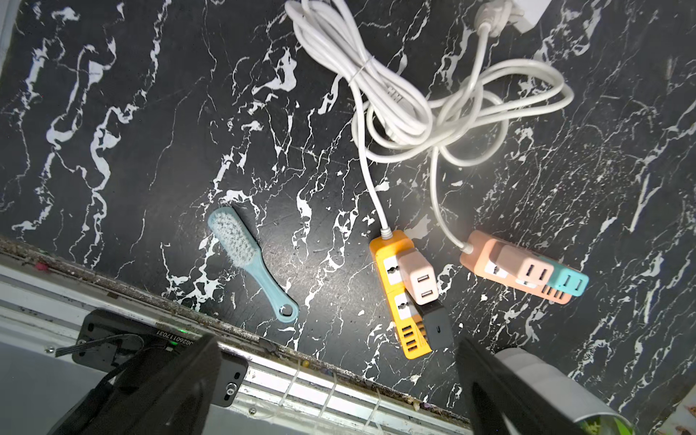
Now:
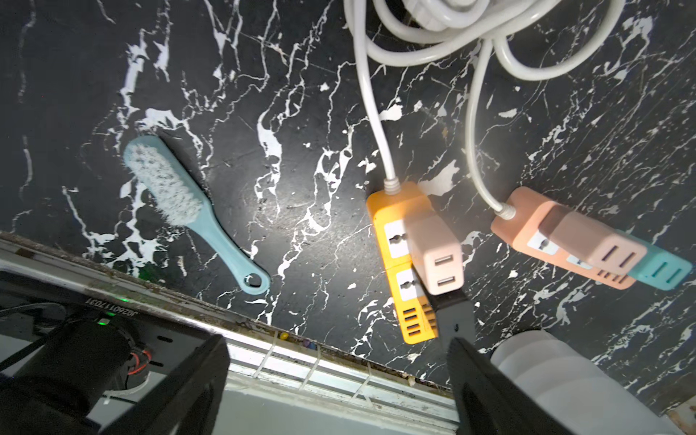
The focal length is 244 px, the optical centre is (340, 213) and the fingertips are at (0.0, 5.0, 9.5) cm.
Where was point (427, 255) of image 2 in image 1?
[412, 276]
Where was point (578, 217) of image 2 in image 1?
[509, 248]
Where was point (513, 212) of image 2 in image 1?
[472, 248]
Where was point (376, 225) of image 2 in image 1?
[377, 261]
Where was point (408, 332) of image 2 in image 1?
[408, 348]
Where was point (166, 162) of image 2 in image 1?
[237, 223]
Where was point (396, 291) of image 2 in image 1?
[395, 311]
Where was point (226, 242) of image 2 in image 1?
[269, 279]
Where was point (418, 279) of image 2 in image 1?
[411, 300]
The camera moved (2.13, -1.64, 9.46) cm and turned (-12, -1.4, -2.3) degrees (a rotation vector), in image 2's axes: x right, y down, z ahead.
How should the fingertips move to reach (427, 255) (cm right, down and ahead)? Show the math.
In image 1: (412, 276)
Lens distortion: small, but non-square pixels can throw off triangulation
Depth ≈ 15.9 cm
Right of the camera = (x - centre x) · depth / focal length = (427 - 340) · 15.9 / 244 = 5.7 cm
Down from the camera = (y - centre y) · depth / focal length = (255 - 213) · 15.9 / 244 = 2.7 cm
Offset = (right, down, depth) - fingertips = (5.7, 2.7, 15.9) - (0.0, 5.0, 9.5) = (5.7, -2.3, 6.4) cm
Between the fingers? no
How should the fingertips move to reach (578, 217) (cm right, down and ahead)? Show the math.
In image 1: (509, 248)
Lens distortion: small
Without the rotation = (509, 248) rotated by (12, 1.4, 2.3) degrees = (516, 204)
Disparity in x = 516 - 578 = -62 px
Pixels from centre = 516 - 340 = 176 px
Depth = (focal length · move right - pixels from centre · move ahead) / disparity = (244 · 2.13 - 176 · 9.46) / (-62) = (519.72 - 1664.96) / (-62) = -1145.24 / (-62) = 18.5 cm
Right of the camera = (x - centre x) · depth / focal length = (578 - 340) · 18.5 / 244 = 18.0 cm
Down from the camera = (y - centre y) · depth / focal length = (217 - 213) · 18.5 / 244 = 0.3 cm
Offset = (right, down, depth) - fingertips = (18.0, 0.3, 18.5) - (0.0, 5.0, 9.5) = (18.0, -4.7, 9.0) cm
Between the fingers? no
